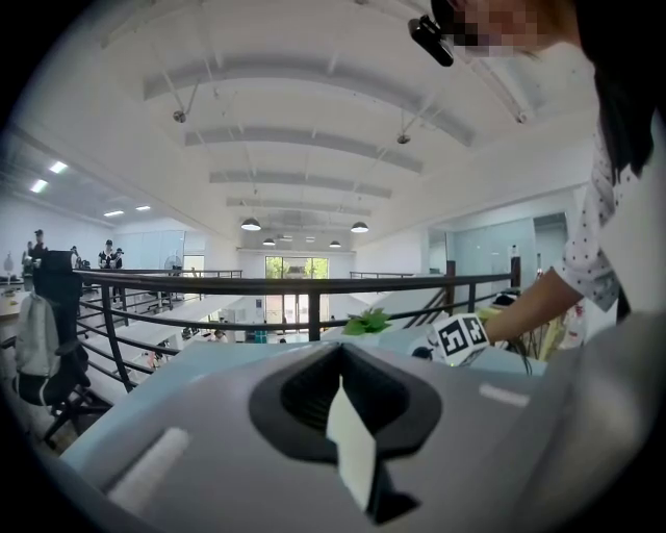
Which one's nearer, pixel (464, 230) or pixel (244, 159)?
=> pixel (244, 159)
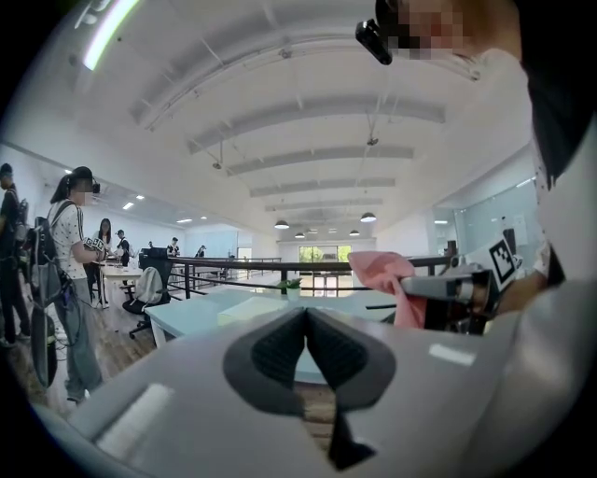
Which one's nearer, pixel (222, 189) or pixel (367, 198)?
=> pixel (222, 189)
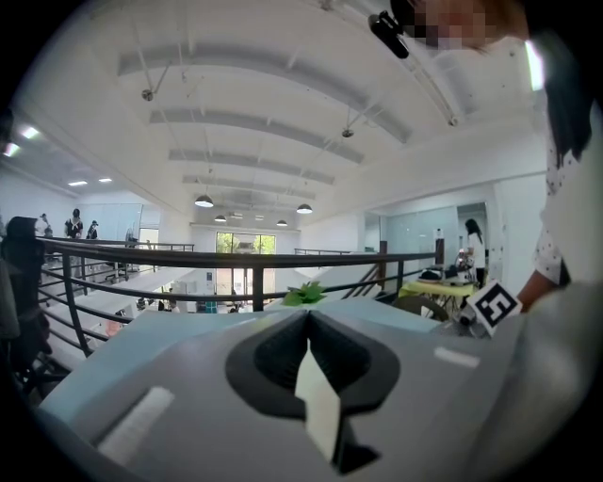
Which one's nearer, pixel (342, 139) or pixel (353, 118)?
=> pixel (353, 118)
